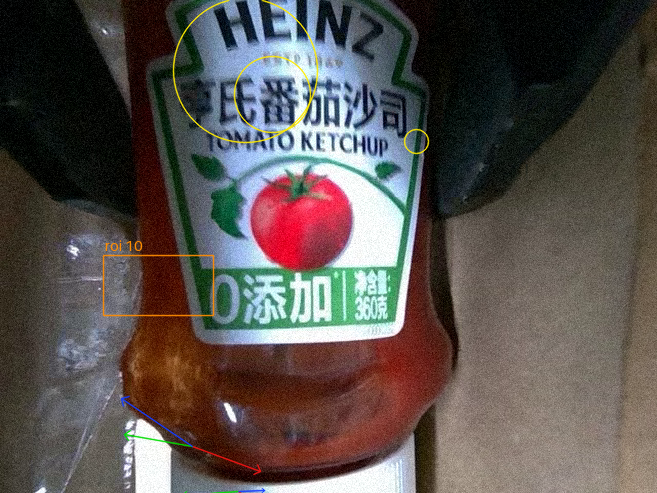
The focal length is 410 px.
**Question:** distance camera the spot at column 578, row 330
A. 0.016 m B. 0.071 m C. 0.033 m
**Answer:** B. 0.071 m

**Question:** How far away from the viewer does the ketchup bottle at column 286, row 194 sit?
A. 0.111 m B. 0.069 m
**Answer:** B. 0.069 m

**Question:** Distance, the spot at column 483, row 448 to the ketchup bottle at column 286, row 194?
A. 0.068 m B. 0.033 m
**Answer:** A. 0.068 m

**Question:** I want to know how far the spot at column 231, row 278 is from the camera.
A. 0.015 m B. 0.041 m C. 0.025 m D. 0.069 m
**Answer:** D. 0.069 m

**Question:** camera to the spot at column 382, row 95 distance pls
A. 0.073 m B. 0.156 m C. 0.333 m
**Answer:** A. 0.073 m

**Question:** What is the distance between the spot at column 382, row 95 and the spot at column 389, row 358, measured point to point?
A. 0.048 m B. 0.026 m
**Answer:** A. 0.048 m

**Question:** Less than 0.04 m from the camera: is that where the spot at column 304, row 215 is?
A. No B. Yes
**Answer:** A. No

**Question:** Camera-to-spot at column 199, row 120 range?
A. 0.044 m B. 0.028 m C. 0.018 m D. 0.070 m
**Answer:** D. 0.070 m

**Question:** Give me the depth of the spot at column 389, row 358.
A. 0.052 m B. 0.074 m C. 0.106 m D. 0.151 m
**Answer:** B. 0.074 m

